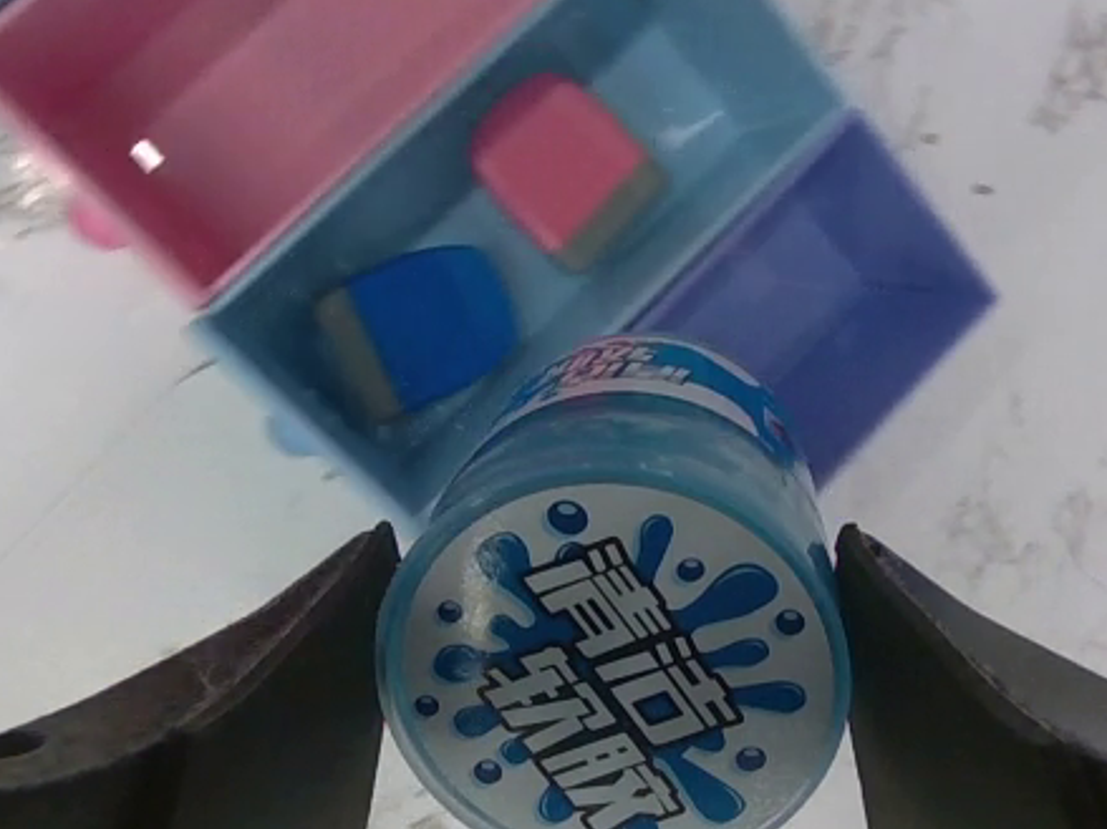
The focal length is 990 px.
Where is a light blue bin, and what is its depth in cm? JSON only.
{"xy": [664, 26], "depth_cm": 31.6}
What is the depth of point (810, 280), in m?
0.347
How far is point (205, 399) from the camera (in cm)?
30.2
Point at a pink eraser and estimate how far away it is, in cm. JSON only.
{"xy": [563, 165], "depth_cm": 29.6}
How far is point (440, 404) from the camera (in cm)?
30.9
